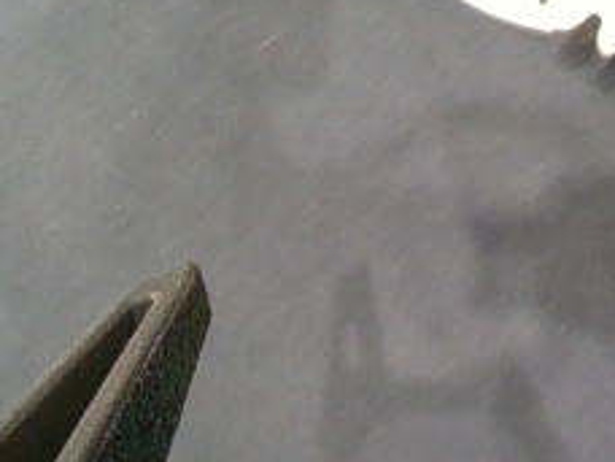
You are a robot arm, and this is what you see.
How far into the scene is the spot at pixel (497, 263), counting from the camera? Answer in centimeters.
21.0 cm
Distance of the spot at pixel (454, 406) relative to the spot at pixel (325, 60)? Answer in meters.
0.090 m
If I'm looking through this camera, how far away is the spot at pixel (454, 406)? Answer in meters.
0.214 m
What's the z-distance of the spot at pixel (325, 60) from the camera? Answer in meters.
0.219 m
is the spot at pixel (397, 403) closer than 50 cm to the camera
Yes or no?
yes
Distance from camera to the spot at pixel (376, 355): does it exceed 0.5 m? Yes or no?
no
